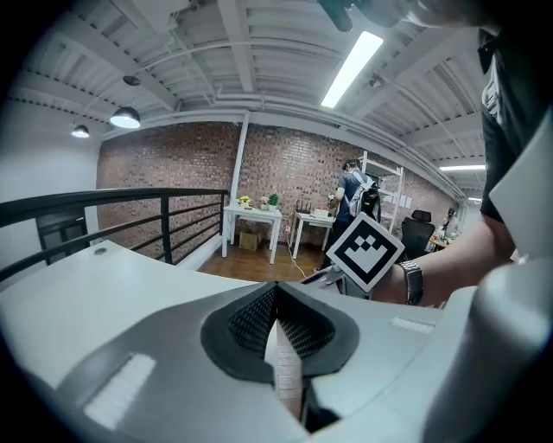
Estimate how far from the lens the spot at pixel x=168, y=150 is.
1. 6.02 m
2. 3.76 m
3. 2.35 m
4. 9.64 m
3.
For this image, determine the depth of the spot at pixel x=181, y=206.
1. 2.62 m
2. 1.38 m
1.
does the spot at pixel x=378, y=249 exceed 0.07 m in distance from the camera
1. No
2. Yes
2.
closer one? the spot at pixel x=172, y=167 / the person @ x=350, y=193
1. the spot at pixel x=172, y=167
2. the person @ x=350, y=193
2.
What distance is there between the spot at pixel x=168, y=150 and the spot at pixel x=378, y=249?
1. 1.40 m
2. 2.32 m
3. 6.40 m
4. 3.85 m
4.
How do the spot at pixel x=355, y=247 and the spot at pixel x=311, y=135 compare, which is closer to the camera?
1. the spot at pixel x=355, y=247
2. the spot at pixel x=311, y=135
1.
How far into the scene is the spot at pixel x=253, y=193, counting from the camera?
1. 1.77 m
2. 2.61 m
2.
